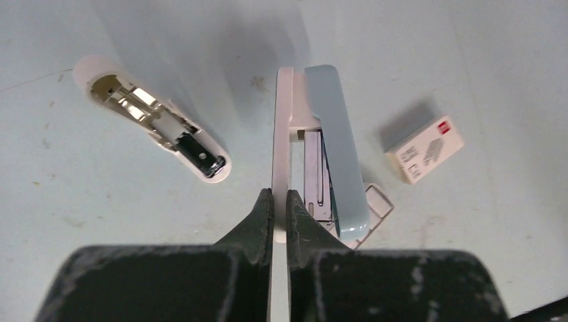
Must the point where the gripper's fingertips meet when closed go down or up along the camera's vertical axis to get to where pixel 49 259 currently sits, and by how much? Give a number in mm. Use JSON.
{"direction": "down", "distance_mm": 53}

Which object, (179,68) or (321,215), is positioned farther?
(179,68)

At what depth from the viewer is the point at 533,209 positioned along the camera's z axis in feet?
0.856

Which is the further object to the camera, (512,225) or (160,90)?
(512,225)

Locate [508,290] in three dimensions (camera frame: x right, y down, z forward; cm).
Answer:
(20.7, 11.9, 26.5)

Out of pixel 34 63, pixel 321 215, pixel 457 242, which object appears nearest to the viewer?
pixel 321 215

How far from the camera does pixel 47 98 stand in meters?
0.198

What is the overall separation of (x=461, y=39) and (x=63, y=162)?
1.056ft

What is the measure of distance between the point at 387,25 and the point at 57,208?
284 mm

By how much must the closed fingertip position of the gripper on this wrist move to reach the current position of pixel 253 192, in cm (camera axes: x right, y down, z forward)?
(-2.3, 0.6, 7.5)

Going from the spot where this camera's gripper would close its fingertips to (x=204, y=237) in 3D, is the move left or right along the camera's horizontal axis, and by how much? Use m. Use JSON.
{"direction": "left", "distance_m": 0.061}

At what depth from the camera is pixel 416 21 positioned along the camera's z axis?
229 millimetres

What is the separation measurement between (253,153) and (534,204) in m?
0.259

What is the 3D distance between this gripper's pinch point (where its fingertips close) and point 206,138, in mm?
86

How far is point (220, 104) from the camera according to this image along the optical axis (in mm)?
214

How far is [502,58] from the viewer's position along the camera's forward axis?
9.54 inches

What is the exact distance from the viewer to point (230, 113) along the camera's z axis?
21.6 centimetres

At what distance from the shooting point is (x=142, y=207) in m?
0.213

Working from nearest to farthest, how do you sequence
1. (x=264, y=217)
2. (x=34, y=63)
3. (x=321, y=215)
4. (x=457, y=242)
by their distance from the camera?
(x=264, y=217) → (x=321, y=215) → (x=34, y=63) → (x=457, y=242)

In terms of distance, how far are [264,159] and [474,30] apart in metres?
0.204

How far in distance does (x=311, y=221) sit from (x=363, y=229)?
2.13 inches

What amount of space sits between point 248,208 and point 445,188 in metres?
0.169

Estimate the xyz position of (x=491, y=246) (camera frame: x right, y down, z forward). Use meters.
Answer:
(0.186, 0.077, 0.258)

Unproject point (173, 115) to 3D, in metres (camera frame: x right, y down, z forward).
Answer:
(-0.075, -0.030, 0.191)

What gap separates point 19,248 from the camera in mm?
204

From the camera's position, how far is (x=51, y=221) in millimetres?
206

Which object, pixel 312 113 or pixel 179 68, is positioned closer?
pixel 312 113
